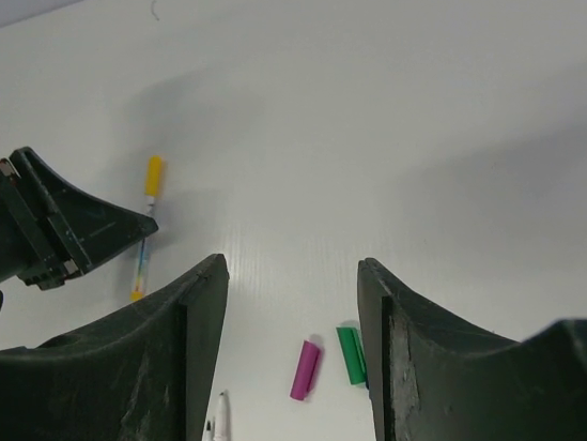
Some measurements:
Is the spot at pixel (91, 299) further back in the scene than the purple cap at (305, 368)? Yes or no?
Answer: Yes.
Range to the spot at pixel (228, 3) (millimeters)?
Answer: 465 millimeters.
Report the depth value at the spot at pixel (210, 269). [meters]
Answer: 0.125 meters.
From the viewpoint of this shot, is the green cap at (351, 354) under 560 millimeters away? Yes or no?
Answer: Yes.
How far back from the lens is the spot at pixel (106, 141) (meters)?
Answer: 0.462 meters.
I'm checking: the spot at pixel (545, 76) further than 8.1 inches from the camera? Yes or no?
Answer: Yes.
